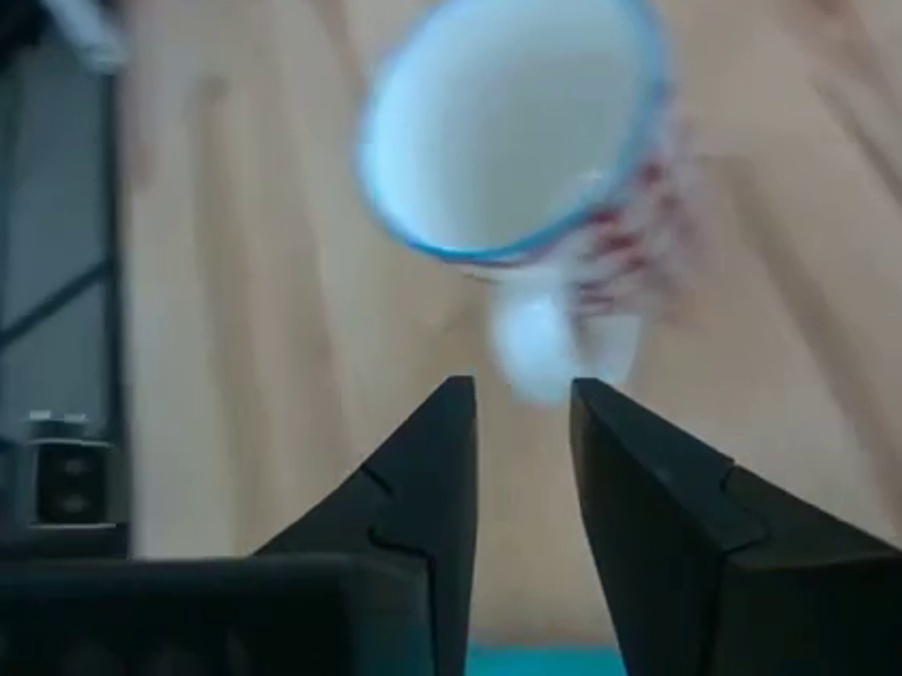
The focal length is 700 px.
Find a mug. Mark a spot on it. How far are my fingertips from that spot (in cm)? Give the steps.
Where the fingertips would meet: at (541, 406), depth ≈ 10.9 cm
Mug: at (531, 172), depth ≈ 18.3 cm
Ahead = object depth - fingertip depth = 18.3 - 10.9 = 7.4 cm
Right of the fingertips ≈ 0.5 cm
Down from the fingertips ≈ -4.8 cm
Straight-line distance = sqrt(ahead^2 + right^2 + down^2) = sqrt(7.4^2 + 0.5^2 + (-4.8)^2) = 8.8 cm
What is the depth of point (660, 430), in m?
0.086
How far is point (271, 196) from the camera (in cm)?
37.3
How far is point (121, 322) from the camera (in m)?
0.405
